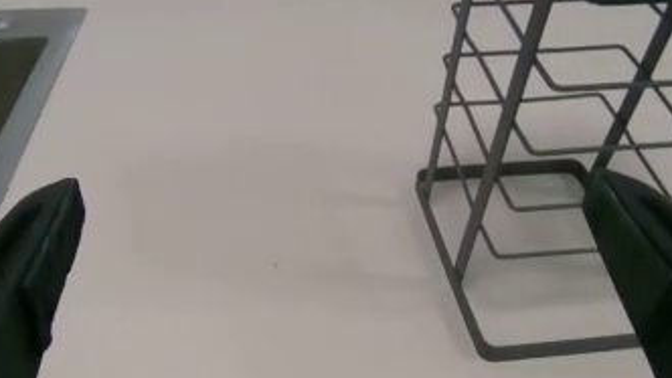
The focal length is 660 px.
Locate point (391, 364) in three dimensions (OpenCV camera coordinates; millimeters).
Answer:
(27, 90, 329)

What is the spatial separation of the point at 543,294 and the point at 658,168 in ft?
0.525

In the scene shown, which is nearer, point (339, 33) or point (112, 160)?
point (112, 160)

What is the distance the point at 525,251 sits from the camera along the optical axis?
0.394m

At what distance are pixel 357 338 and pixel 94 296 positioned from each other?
0.148m

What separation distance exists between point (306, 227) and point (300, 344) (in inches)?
3.53

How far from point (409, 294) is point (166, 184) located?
179 mm

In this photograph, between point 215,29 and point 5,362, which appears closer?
point 5,362

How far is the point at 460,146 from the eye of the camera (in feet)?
1.544

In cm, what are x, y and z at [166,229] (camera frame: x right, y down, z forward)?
(-10.5, 2.5, 39.8)

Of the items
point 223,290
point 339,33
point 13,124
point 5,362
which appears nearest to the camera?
point 5,362

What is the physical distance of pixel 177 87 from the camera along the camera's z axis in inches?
20.72

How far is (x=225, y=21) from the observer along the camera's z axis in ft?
2.031

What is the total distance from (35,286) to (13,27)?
0.585m

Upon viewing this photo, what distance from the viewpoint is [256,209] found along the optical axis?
41.6cm

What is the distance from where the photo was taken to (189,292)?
35.9cm

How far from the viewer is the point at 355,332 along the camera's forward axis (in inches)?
13.54

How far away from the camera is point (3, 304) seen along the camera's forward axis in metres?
0.089

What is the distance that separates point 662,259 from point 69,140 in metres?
0.439

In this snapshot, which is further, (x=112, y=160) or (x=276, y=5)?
(x=276, y=5)

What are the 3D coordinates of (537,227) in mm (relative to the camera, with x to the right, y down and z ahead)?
(122, 24, 409)

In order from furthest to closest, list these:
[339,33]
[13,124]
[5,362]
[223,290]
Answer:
1. [339,33]
2. [13,124]
3. [223,290]
4. [5,362]

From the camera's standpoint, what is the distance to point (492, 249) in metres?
0.385
